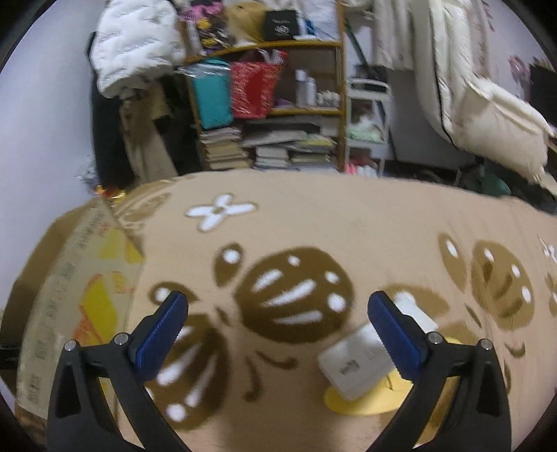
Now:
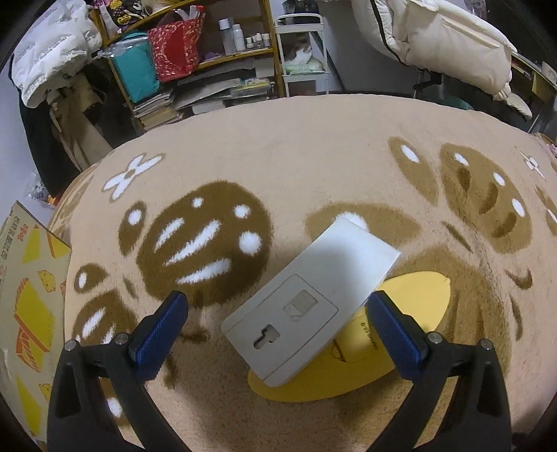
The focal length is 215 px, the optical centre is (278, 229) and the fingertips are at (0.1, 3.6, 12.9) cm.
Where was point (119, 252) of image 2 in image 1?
[213, 283]
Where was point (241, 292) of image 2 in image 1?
[327, 336]
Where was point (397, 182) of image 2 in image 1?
[439, 272]
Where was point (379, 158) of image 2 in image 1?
[429, 249]
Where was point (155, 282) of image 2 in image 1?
[252, 318]
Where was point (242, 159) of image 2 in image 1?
[330, 232]
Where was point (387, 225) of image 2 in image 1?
[428, 303]
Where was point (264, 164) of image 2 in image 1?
[348, 241]
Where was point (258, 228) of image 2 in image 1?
[344, 293]
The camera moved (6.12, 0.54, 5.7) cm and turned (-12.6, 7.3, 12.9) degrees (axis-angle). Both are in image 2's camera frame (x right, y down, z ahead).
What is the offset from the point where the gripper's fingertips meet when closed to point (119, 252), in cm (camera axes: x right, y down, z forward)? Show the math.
In image 1: (213, 283)
Lens distortion: too large to triangulate
Depth by eye ≈ 16.3 cm
Right of the camera ≈ -15.1 cm
Down from the camera ≈ 2.2 cm
Offset = (right, down, depth) - fingertips = (-15.1, 2.2, 16.3) - (0.1, 3.6, 12.9) = (-15.2, -1.4, 3.4) cm
Would closing now pinch that exact spot? no
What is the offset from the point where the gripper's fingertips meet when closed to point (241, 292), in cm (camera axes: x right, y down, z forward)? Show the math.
In image 1: (327, 336)
Lens distortion: too large to triangulate
Depth by eye ≈ 13.5 cm
Right of the camera ≈ -2.4 cm
Down from the camera ≈ 4.1 cm
Offset = (right, down, depth) - fingertips = (-2.4, 4.1, 13.5) - (0.1, 3.6, 12.9) = (-2.5, 0.5, 0.6) cm
Would closing now pinch that exact spot? maybe
